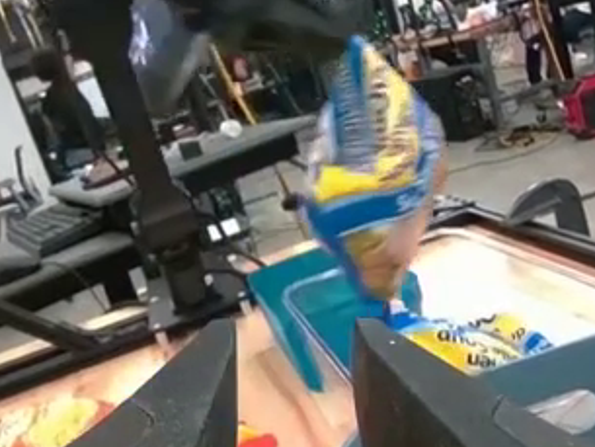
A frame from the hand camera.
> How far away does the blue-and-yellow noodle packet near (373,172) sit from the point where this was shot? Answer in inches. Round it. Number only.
14
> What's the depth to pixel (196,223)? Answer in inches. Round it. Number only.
29
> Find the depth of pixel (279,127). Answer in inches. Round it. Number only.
49
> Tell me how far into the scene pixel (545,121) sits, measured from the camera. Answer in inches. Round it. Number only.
180
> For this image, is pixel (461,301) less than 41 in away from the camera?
Yes
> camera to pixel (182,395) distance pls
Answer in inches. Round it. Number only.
3
